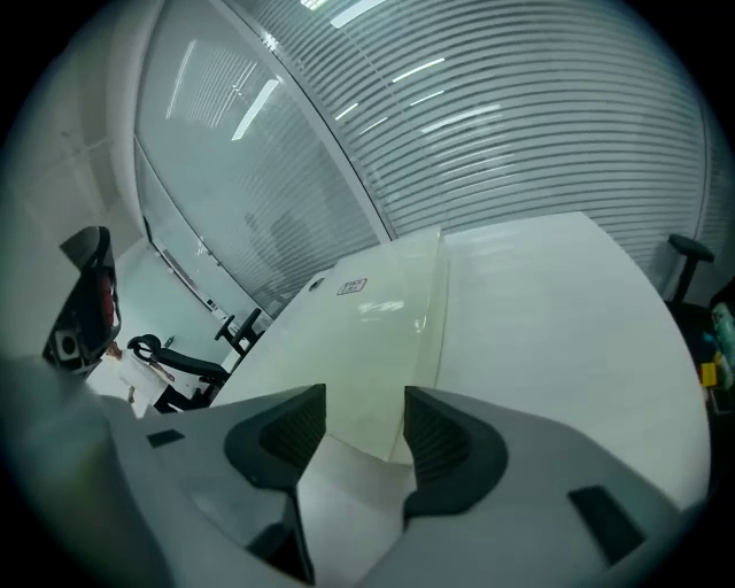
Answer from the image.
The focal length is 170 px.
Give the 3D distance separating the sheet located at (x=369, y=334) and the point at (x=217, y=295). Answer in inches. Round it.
67 in.

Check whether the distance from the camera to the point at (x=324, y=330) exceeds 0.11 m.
Yep.

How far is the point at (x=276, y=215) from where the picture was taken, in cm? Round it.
53 cm.

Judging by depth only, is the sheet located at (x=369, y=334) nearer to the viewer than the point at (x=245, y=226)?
Yep.

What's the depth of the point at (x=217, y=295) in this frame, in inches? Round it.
48 in.

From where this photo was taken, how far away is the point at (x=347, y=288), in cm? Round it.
24 cm.

